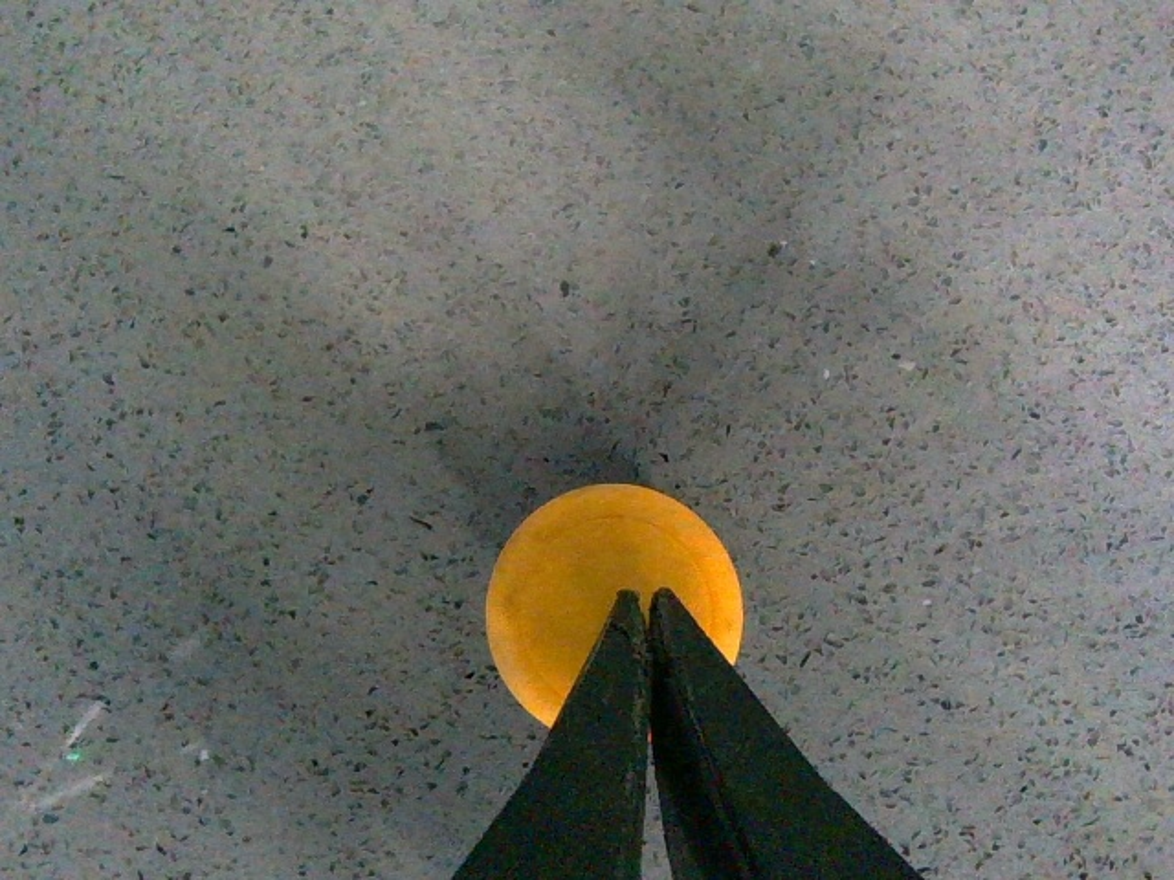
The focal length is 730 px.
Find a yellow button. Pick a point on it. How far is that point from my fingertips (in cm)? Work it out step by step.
Where the fingertips would meet: pixel (644, 612), depth: about 10.0 cm
Yellow button: pixel (597, 541), depth: about 10.7 cm
Forward = object depth - fingertip depth = 10.7 - 10.0 = 0.7 cm
Right of the fingertips: about -0.6 cm
Down from the fingertips: about -0.9 cm
Total distance = sqrt(forward^2 + right^2 + down^2) = sqrt(0.7^2 + (-0.6)^2 + (-0.9)^2) = 1.3 cm
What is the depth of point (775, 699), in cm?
16.2
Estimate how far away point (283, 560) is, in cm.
16.8
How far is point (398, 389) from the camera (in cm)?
17.4
